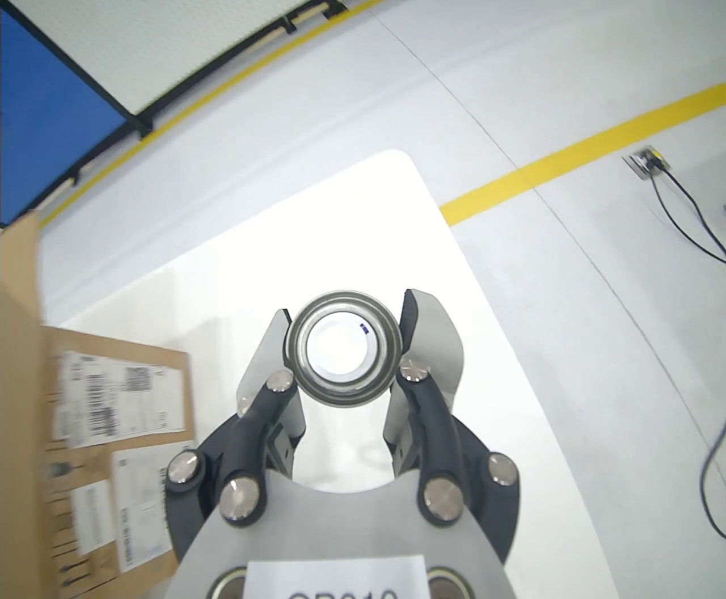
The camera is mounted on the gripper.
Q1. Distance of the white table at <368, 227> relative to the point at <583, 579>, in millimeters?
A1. 369 millimeters

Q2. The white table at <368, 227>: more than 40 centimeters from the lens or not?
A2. No

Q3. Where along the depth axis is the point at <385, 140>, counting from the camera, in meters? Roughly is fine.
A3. 1.19 meters

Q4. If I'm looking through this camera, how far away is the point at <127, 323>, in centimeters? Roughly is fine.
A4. 41 centimeters

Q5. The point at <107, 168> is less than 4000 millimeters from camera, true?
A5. Yes

